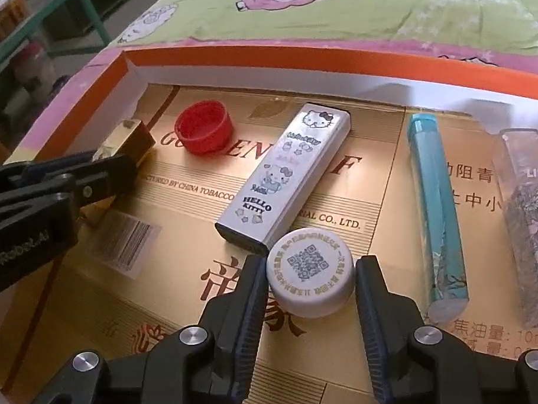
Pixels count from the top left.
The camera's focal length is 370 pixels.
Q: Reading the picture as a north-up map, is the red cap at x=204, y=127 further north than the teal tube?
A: yes
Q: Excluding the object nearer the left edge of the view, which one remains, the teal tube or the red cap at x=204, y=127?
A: the teal tube
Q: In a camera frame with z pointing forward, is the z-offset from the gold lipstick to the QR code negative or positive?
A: negative
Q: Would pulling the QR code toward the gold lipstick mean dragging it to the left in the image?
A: yes
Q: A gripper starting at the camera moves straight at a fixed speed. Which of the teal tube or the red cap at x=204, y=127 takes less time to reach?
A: the teal tube
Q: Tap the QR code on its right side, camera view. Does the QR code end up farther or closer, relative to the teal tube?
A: farther
